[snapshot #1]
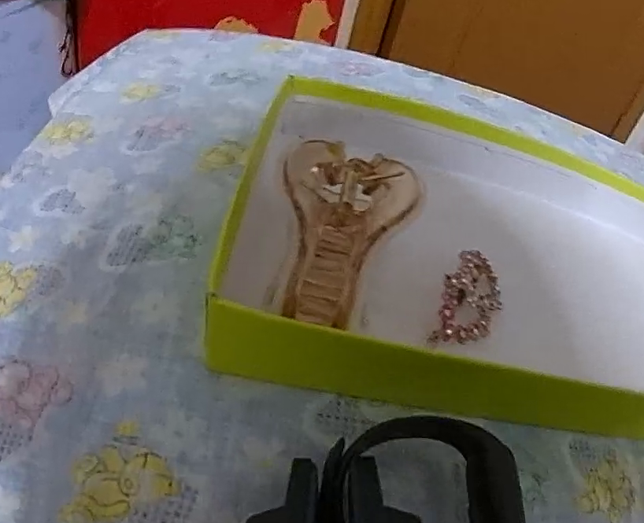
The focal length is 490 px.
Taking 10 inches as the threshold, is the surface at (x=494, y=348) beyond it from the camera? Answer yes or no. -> No.
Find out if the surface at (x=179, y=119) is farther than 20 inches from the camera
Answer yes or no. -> No.
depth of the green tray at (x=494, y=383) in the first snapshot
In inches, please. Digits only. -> 5.2
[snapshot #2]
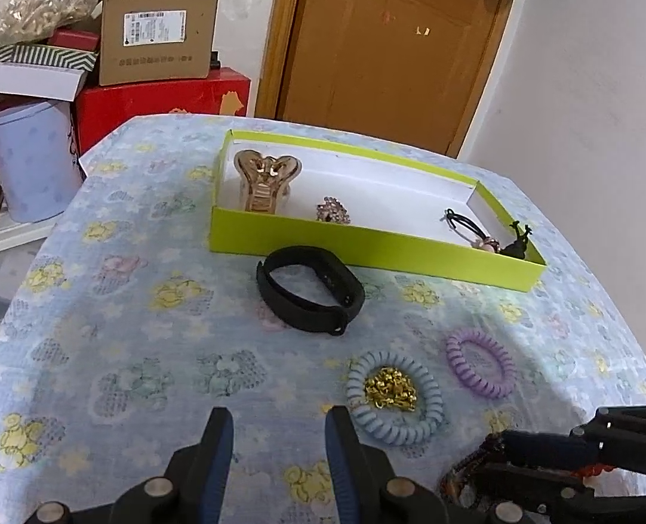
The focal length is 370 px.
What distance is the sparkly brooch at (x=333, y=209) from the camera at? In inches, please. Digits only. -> 11.3
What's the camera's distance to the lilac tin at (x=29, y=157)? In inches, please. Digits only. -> 20.4
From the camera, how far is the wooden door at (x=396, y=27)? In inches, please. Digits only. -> 38.3
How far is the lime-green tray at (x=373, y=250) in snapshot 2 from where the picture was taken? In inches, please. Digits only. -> 9.8
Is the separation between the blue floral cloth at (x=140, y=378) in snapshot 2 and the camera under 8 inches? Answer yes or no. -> Yes.
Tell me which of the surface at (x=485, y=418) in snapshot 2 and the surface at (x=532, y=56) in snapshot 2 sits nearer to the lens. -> surface at (x=485, y=418) in snapshot 2
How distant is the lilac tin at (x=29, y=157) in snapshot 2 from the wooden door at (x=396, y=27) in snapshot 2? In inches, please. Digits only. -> 41.4
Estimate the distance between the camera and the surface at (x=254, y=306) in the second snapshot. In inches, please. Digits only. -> 8.0
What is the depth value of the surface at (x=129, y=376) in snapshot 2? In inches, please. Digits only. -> 5.9
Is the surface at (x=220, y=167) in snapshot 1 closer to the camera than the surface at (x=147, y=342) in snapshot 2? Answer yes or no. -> No.
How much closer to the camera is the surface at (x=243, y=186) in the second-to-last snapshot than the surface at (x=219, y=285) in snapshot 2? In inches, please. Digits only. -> 1.9
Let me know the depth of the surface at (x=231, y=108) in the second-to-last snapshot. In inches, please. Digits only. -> 10.2
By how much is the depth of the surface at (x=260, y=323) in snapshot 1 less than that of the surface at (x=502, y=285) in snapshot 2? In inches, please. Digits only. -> 6.6
